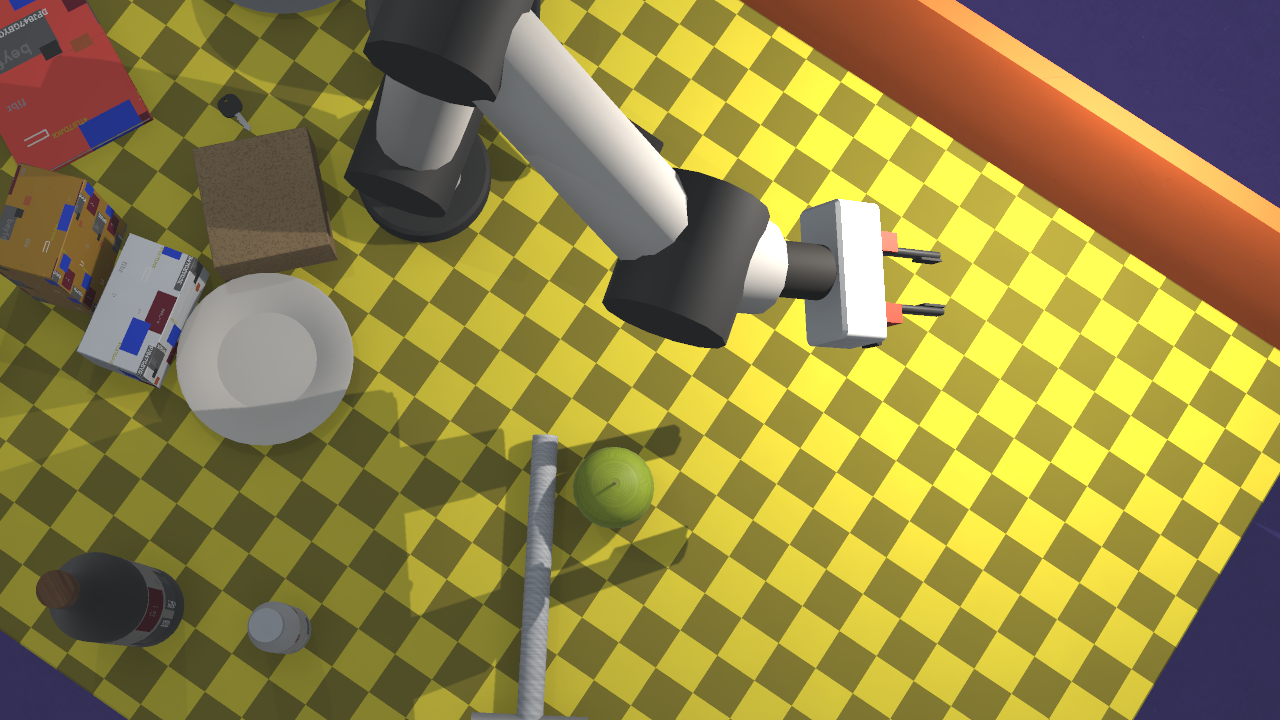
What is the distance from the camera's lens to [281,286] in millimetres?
1722

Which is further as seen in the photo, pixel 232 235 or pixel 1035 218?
pixel 1035 218

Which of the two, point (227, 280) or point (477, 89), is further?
point (227, 280)

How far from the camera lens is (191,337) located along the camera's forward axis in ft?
5.602

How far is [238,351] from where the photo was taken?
1.717 m

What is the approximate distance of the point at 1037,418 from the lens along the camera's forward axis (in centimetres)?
174.6

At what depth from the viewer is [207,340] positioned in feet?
5.617

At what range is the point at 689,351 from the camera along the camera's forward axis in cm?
174.2

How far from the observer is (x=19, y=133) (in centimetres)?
174.2

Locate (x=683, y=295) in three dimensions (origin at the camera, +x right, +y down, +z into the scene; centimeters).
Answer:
(3.3, -4.8, 131.0)

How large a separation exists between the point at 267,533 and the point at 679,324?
0.559 metres

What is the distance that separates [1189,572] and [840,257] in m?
0.566

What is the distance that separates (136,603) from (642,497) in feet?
1.533

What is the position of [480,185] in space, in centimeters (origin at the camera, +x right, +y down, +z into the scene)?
(-15.8, -17.2, 172.8)

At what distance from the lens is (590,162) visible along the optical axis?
128.4 centimetres

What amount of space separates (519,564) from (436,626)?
3.89 inches

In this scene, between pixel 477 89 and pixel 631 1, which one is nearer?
pixel 477 89
